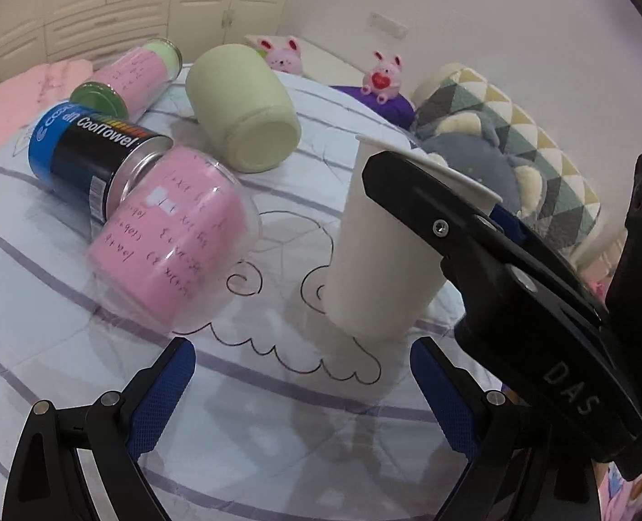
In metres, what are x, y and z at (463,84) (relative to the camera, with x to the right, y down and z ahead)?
(0.478, -0.573, 0.698)

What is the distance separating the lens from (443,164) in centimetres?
65.8

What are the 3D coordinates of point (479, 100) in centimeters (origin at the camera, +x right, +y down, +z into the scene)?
(51.3, -50.4, 67.8)

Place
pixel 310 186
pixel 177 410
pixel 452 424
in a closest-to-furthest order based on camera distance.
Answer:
pixel 452 424 → pixel 177 410 → pixel 310 186

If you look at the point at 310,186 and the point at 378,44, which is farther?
the point at 378,44

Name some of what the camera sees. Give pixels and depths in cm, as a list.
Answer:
- pale green cup (243,108): 15.8 cm
- pink tube (134,76): 15.5 cm

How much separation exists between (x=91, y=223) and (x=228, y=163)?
107 millimetres

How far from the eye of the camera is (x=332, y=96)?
1.048 ft

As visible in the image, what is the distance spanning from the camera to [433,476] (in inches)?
4.59

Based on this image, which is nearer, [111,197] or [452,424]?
[452,424]

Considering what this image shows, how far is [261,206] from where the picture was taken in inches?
7.34

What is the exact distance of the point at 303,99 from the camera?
0.29 metres

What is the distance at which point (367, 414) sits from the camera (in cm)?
13.1

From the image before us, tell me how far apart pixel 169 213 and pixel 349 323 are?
9.9 centimetres

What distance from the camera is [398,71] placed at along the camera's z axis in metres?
0.67

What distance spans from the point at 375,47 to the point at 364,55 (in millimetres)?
86

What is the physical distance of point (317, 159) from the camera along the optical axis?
0.767ft

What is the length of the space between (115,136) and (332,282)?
0.457 feet
